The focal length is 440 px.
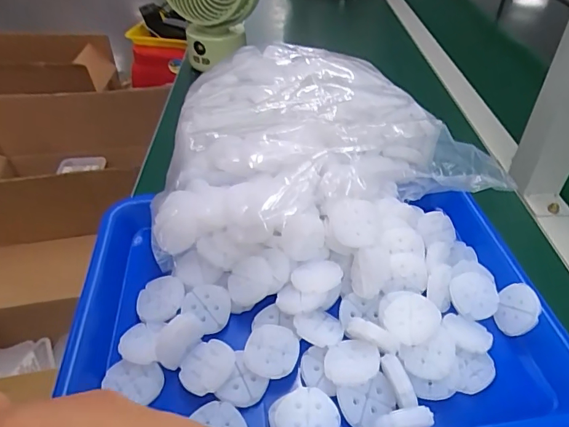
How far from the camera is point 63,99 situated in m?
1.069

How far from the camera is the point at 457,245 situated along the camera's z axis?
1.250 ft

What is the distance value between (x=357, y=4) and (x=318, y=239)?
85.4 centimetres

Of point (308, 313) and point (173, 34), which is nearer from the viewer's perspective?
point (308, 313)

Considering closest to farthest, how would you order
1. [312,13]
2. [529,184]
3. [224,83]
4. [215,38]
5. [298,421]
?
[298,421] → [529,184] → [224,83] → [215,38] → [312,13]

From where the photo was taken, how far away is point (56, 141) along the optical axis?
1.137m

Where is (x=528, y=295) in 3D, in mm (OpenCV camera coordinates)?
(178, 60, 312)

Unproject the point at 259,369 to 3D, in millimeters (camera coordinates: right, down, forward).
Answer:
(-16, 103, 294)

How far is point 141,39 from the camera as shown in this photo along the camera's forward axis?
1216 millimetres

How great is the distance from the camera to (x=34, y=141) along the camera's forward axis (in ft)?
3.748

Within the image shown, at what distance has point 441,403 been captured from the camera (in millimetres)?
285

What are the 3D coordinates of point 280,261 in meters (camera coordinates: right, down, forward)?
(-0.002, 0.037, 0.341)

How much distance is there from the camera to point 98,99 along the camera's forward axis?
1.080 metres

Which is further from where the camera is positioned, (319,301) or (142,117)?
(142,117)

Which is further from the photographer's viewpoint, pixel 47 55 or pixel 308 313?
pixel 47 55

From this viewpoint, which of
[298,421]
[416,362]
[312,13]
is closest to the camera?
[298,421]

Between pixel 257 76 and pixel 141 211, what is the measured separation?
210 mm

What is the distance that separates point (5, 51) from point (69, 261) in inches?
24.78

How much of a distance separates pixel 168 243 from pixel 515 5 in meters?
2.487

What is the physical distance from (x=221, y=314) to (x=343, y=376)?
0.101 m

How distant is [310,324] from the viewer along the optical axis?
1.012 feet

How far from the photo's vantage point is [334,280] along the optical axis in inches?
12.67

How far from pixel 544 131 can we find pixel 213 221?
336 millimetres
